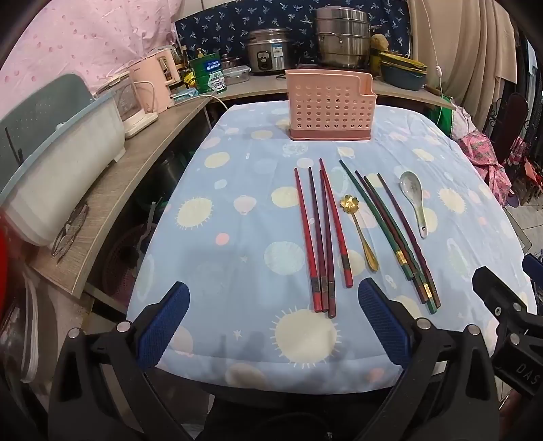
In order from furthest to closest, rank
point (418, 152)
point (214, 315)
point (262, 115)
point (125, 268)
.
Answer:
point (125, 268) → point (262, 115) → point (418, 152) → point (214, 315)

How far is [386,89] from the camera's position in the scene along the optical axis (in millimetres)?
633

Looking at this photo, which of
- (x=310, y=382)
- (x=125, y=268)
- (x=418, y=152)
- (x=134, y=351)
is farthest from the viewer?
(x=125, y=268)

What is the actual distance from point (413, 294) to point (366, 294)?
0.499 feet

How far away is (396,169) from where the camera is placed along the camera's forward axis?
328 mm

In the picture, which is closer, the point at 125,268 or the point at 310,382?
the point at 310,382

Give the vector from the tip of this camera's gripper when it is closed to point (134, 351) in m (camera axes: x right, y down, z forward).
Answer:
(-0.051, 0.015, -0.077)

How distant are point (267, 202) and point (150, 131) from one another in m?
0.469

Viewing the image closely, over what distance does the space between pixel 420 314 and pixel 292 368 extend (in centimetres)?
15.3

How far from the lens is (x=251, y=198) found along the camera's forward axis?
1.036 feet

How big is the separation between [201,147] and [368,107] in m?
0.379

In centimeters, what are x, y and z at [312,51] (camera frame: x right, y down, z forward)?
(25.1, -104.1, 96.1)

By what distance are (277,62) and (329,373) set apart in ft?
3.668

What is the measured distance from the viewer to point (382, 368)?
0.147m

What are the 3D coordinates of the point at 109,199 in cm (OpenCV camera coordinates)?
(-30.7, -3.9, 30.5)

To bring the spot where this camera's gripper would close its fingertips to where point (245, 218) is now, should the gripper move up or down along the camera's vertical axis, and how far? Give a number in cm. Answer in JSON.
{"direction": "up", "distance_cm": 3.7}

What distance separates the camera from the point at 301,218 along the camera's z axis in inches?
11.12

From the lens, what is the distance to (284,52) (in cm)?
77.5

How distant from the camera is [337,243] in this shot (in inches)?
9.93

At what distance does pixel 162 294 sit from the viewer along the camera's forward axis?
9.03 inches

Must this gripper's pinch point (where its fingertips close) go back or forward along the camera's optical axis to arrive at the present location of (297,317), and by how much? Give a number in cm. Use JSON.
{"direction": "forward", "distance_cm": 6.9}

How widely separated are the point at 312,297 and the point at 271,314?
0.154 feet

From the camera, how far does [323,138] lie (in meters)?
0.405

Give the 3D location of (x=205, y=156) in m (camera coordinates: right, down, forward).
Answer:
(-0.142, -0.135, 0.414)

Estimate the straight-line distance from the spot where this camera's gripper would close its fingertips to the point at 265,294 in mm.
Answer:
102

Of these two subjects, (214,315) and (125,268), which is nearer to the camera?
(214,315)
